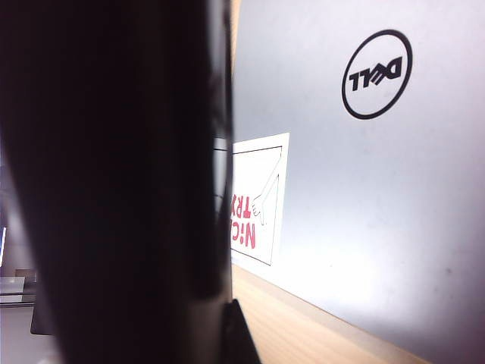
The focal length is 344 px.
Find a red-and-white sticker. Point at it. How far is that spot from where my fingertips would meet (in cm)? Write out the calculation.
Where the fingertips would meet: at (214, 315), depth: about 9.6 cm
Red-and-white sticker: at (258, 201), depth: about 24.1 cm
Forward = object depth - fingertip depth = 24.1 - 9.6 = 14.5 cm
Right of the fingertips: about 1.7 cm
Down from the fingertips: about -2.2 cm
Straight-line distance = sqrt(forward^2 + right^2 + down^2) = sqrt(14.5^2 + 1.7^2 + (-2.2)^2) = 14.8 cm
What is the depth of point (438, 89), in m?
0.129
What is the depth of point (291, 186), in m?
0.207
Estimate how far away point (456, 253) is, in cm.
11.8
